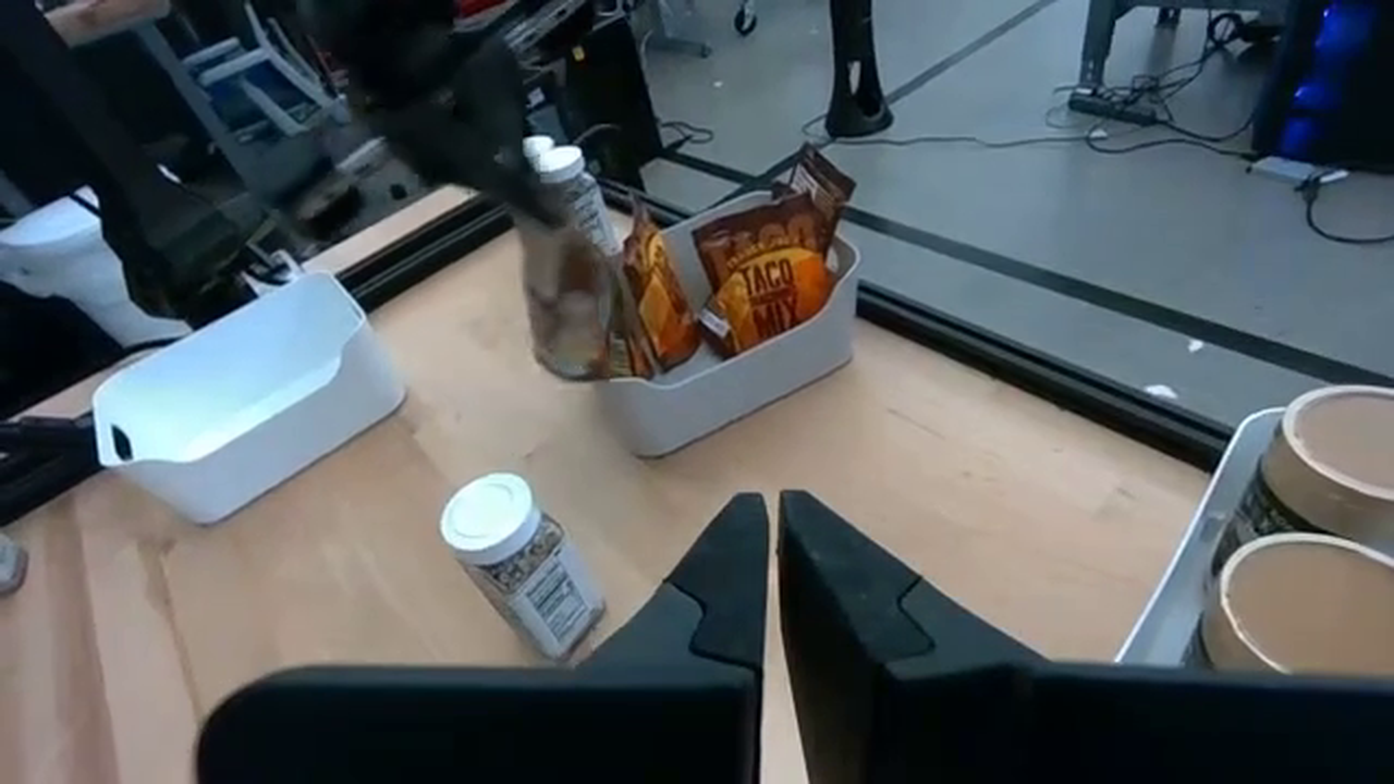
To set a sponge in the same half of the image as the part of the white tray located at (1164, 632), should the robot put it in the right or left half?
=> right
Which side of the photo is the white tray located at (1164, 632) not on, left or right?
=> left
Suppose someone insists the packet located at (669, 329) is not farther from the camera than the white-capped jar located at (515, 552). Are they right or wrong?
=> wrong
